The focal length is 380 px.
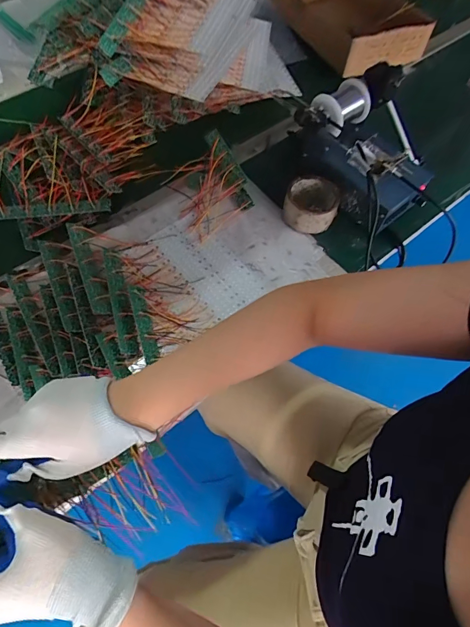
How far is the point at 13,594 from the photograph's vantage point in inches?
10.49

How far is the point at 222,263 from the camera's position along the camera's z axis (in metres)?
0.598

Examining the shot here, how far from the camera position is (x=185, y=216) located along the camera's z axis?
0.637 m

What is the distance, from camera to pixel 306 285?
1.439 feet

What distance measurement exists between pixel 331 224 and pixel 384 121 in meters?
0.193

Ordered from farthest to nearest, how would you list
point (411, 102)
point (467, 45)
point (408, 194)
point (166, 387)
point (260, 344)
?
point (467, 45)
point (411, 102)
point (408, 194)
point (260, 344)
point (166, 387)

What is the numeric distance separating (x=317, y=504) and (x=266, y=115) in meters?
0.714

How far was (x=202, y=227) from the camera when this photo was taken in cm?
62.6

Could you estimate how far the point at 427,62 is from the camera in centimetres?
90.8

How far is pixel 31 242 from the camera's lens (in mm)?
600

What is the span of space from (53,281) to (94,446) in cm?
32.0

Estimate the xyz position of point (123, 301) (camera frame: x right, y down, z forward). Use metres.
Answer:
(-0.161, -0.018, 0.553)

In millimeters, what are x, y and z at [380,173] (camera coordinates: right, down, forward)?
(227, -219, 598)

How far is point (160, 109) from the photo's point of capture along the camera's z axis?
73.6 cm

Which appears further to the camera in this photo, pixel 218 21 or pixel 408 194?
pixel 218 21

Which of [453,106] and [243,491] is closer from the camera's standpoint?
[453,106]

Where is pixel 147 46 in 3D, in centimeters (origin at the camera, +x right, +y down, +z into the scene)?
(-14.9, -45.3, 65.0)

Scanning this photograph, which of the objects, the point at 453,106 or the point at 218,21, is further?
the point at 453,106

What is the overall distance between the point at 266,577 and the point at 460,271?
0.494m

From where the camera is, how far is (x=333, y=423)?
2.062ft

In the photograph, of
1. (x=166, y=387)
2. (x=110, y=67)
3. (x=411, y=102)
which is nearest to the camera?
(x=166, y=387)

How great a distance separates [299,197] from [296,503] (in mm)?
524

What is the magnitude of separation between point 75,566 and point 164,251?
17.06 inches
